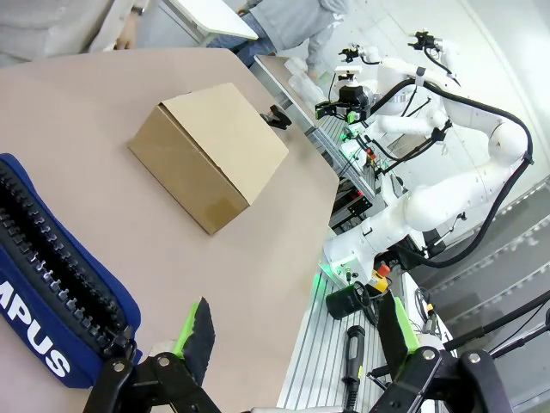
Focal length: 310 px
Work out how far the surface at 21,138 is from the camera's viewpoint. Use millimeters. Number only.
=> 273
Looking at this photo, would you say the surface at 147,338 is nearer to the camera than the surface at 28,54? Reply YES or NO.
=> YES
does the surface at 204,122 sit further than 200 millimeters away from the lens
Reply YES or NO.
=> YES
